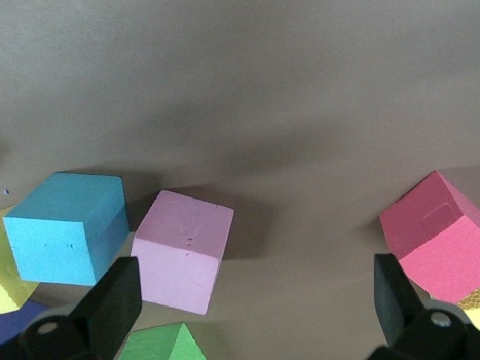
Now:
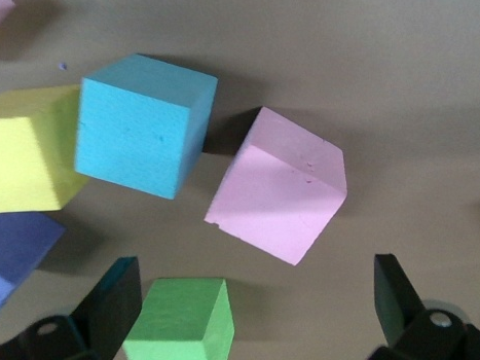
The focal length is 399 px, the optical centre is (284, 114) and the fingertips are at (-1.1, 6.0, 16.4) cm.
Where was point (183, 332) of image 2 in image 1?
out of view
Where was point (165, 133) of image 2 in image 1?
[72, 241]
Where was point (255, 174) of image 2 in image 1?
[146, 257]
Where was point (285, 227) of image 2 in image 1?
[184, 290]
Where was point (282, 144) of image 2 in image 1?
[168, 226]
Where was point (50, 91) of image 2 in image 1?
out of view
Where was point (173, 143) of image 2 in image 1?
[80, 247]
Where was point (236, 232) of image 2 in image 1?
[152, 299]
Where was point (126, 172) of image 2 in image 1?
[57, 273]
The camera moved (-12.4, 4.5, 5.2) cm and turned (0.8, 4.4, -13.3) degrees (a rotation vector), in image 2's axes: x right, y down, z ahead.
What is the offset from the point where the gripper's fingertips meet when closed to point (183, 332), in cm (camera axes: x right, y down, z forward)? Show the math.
Same point in image 1: out of view, so can't triangulate
Depth: about 27.8 cm
Right of the camera = (x - centre x) * depth / focal length = (183 - 284) * 27.8 / 399 = -7.0 cm
Down from the camera = (y - centre y) * depth / focal length = (332 - 114) * 27.8 / 399 = 15.2 cm
Offset = (right, down, depth) - fingertips = (-7.0, 15.2, 27.8) - (-1.1, 6.0, 16.4) = (-5.9, 9.2, 11.4) cm
Between the fingers? no
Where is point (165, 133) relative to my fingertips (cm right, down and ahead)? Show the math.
Same point in image 1: (72, 241)
Lens distortion: small
Corrected for the turn = (72, 241) rotated by (-0.8, -4.4, 13.3) degrees = (4, 195)
Shift in x = 4 - 165 = -161 px
Pixels from centre = 4 - 284 = -280 px
Depth = (focal length * move right - pixels from centre * move ahead) / shift = (399 * (-12.4) - (-280) * 5.2) / (-161) = (-4947.6 - (-1456)) / (-161) = -3491.6 / (-161) = 21.7 cm
Right of the camera = (x - centre x) * depth / focal length = (165 - 284) * 21.7 / 399 = -6.5 cm
Down from the camera = (y - centre y) * depth / focal length = (133 - 114) * 21.7 / 399 = 1.0 cm
Offset = (right, down, depth) - fingertips = (-6.5, 1.0, 21.7) - (-1.1, 6.0, 16.4) = (-5.4, -5.0, 5.3) cm
Between the fingers? no
